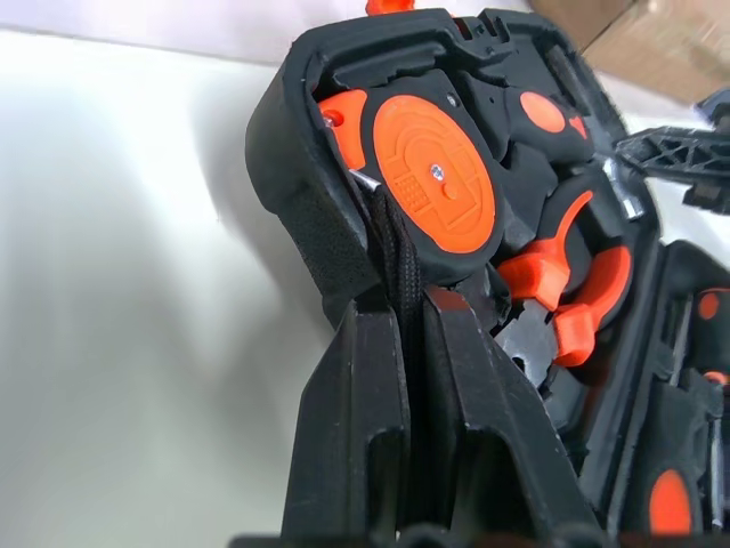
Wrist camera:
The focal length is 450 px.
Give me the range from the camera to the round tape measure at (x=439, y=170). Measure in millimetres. Approximately 129 mm.
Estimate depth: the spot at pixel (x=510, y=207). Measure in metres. Looks like 0.152 m.
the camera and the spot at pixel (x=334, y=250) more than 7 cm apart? yes
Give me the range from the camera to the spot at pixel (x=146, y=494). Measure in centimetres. Roughly 11.0 cm from the viewpoint.
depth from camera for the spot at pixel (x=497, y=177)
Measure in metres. That's 0.147 m.
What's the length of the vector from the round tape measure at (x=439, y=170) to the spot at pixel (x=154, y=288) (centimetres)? Around 9.0 cm.
